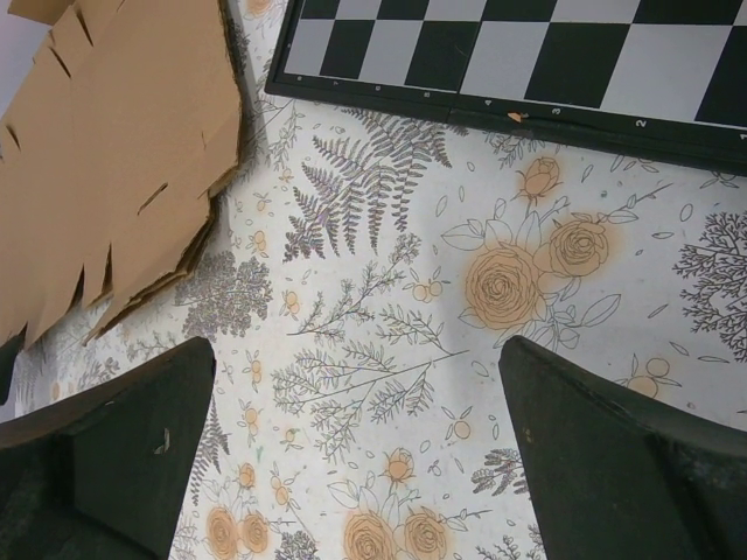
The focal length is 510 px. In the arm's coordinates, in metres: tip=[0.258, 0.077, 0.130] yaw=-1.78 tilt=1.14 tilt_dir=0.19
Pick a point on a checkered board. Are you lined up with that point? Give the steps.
Checkered board: at (703, 82)
Spot straight below the gripper: (527, 345)
Gap right in the image ~ 0.081 m
Gap up in the image ~ 0.098 m
Image right, in the arm's axes = (cos(yaw), sin(yaw)) = (cos(-1.78), sin(-1.78)) = (-0.208, -0.978)
Image up, in the arm's axes = (-sin(yaw), cos(yaw)) = (0.978, -0.208)
Move = gap right * image right + gap up * image up = 0.081 * (-0.208, -0.978) + 0.098 * (0.978, -0.208) = (0.079, -0.100) m
New position = tip + move = (0.258, 0.077) + (0.079, -0.100) = (0.337, -0.023) m
Distance to move = sqrt(0.079**2 + (-0.100)**2) = 0.127 m
Lined up (within 0.02 m)? 0.127 >= 0.02, so no
